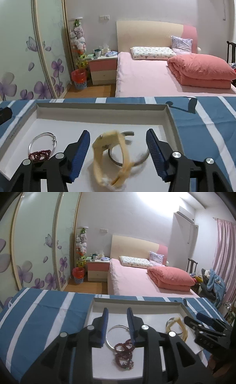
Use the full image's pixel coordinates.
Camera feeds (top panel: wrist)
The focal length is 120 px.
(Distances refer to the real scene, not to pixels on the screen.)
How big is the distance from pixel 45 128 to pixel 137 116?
0.210 m

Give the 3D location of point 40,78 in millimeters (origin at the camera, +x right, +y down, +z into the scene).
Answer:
(-947, -228, 1242)

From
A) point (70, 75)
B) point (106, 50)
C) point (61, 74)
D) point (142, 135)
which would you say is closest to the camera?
point (142, 135)

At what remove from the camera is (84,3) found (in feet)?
5.112

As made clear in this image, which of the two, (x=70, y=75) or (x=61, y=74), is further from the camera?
(x=70, y=75)

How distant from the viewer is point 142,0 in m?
1.522

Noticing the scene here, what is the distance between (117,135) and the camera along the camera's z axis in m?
0.158

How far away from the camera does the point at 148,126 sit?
22.9 centimetres

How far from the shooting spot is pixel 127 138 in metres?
0.208

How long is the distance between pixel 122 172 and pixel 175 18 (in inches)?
91.77

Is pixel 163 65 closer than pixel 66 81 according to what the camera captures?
Yes

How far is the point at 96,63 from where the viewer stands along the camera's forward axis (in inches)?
71.49

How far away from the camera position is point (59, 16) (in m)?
1.471

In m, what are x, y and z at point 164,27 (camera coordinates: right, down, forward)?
(0.777, -1.165, 1.686)

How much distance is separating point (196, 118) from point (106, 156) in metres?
0.214

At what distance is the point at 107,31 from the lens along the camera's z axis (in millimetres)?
1843

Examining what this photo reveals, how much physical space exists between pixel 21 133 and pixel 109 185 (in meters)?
0.229
